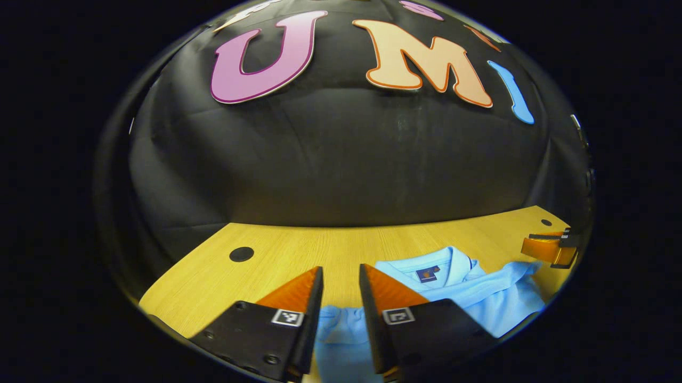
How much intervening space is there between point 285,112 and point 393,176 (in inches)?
9.35

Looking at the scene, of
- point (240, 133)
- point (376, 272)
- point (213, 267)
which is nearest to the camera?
point (376, 272)

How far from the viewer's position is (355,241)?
0.308m

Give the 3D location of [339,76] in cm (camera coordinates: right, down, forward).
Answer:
(-0.3, -24.1, 23.2)

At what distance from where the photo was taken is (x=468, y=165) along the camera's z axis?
27.9 centimetres

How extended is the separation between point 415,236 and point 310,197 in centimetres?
22.3

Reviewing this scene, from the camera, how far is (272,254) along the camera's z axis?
0.890 feet

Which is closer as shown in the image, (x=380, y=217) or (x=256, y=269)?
(x=256, y=269)

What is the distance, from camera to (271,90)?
0.783 ft

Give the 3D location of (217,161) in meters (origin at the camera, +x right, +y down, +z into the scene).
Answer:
(-0.267, -0.084, 0.292)

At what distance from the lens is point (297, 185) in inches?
12.34

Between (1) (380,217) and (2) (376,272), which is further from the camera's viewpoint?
(1) (380,217)

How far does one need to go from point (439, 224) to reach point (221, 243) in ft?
1.602

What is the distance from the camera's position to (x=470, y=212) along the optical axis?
32.4 cm

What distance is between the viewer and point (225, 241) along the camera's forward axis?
0.299 metres

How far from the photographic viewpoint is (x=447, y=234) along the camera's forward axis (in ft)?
0.967

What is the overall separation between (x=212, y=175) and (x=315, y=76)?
320 millimetres

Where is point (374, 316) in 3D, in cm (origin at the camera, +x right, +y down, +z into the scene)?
(1.9, 7.9, 7.3)

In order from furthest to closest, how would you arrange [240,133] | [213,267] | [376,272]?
[240,133] → [213,267] → [376,272]

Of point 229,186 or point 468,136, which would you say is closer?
point 468,136

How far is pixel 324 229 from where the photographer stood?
0.358 meters

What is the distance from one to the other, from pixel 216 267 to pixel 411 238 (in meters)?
0.371

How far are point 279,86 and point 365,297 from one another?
14.28 inches
